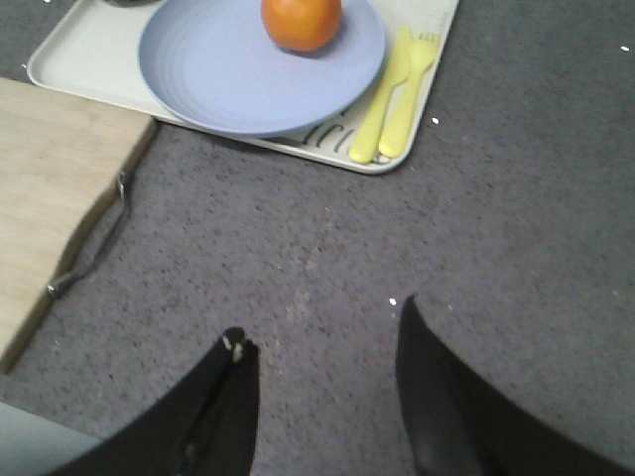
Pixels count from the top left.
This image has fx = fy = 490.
Between the surface at <609, 141> and the surface at <563, 455>, the more distant from the lens is the surface at <609, 141>.
From the viewpoint of this photo, the surface at <166, 43> is 467 millimeters away.
The image puts the surface at <259, 289> at a depth of 371 millimeters.
